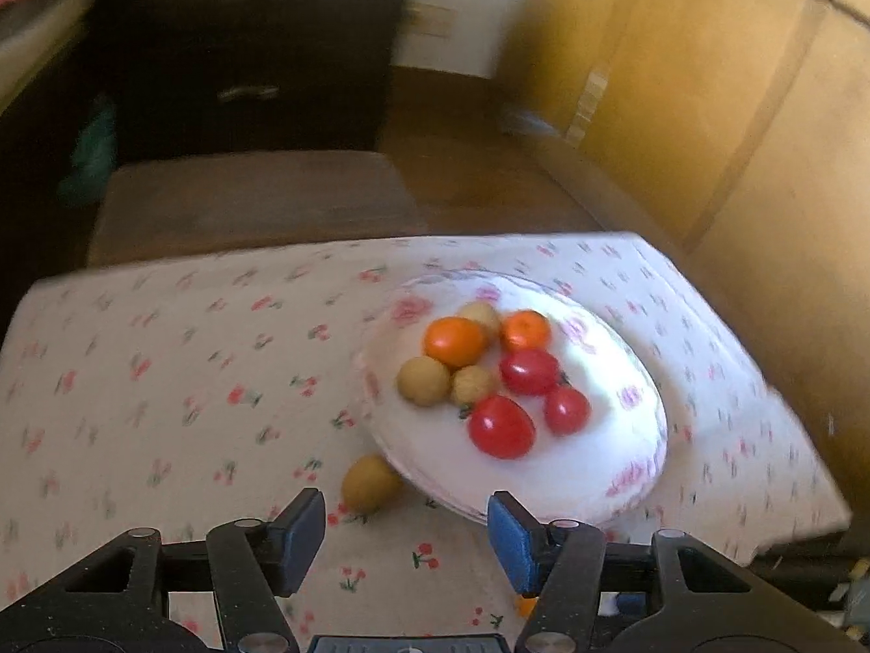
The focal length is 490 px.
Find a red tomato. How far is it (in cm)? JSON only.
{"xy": [502, 432], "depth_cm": 23.8}
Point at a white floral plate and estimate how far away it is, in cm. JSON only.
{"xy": [597, 473], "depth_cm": 25.2}
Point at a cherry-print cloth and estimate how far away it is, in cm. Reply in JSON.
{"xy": [174, 397], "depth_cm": 24.2}
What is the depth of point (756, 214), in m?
0.630
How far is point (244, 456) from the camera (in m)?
0.229
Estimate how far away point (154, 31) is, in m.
0.558
